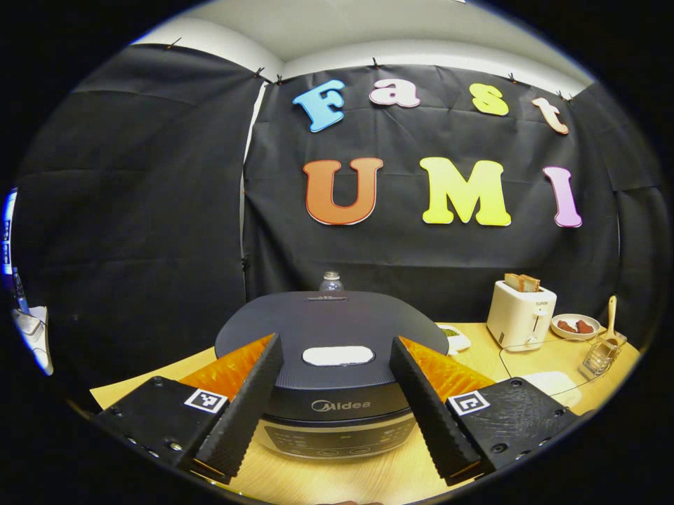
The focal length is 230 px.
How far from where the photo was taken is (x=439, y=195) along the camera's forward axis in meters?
0.683

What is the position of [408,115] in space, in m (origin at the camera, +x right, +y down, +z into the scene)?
(0.274, -0.618, 0.697)

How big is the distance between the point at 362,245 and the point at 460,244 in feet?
1.100

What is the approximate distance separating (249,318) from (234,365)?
0.102m

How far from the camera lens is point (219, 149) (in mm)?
746

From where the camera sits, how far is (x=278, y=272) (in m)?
0.860

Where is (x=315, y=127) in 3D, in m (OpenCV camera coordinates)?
(-0.096, -0.594, 0.802)

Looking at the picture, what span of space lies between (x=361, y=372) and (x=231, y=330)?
11.6cm

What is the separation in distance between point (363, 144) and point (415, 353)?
0.834 meters

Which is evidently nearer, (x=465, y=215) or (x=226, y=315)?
(x=465, y=215)

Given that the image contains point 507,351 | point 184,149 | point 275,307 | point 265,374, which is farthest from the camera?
point 184,149

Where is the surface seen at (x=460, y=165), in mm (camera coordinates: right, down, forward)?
(434, -358, 657)

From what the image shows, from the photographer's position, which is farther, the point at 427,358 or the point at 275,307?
the point at 275,307

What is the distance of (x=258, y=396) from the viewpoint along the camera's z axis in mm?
83

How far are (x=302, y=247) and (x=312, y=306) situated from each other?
597 millimetres

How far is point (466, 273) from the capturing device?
653 mm

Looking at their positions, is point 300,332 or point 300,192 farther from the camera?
point 300,192

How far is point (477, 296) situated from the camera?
63.9cm

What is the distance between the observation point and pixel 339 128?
778 millimetres

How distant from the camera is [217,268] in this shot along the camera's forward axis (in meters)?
0.801

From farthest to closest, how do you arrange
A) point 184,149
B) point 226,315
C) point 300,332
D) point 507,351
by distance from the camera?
point 226,315 → point 184,149 → point 507,351 → point 300,332

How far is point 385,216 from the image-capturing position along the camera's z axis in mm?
735

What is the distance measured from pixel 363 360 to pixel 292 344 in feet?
0.180
